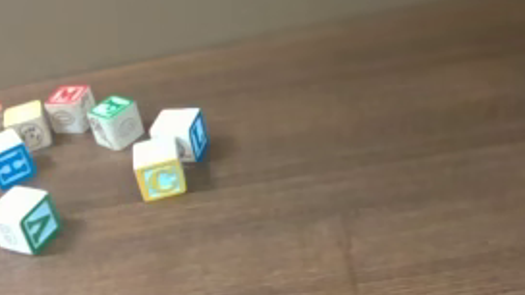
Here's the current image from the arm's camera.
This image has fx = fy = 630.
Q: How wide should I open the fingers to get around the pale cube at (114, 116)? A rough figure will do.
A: The pale cube at (114, 116): about 4 centimeters.
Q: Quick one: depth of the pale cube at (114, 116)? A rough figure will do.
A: It's roughly 49 centimeters from the lens.
